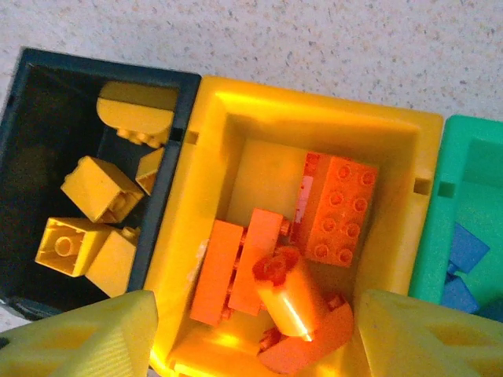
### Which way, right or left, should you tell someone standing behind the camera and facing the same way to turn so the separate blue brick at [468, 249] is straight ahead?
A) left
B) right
B

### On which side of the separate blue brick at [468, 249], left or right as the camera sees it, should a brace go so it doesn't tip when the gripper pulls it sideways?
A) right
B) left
B

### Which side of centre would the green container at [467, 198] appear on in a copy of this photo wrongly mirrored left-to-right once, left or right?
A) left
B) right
A

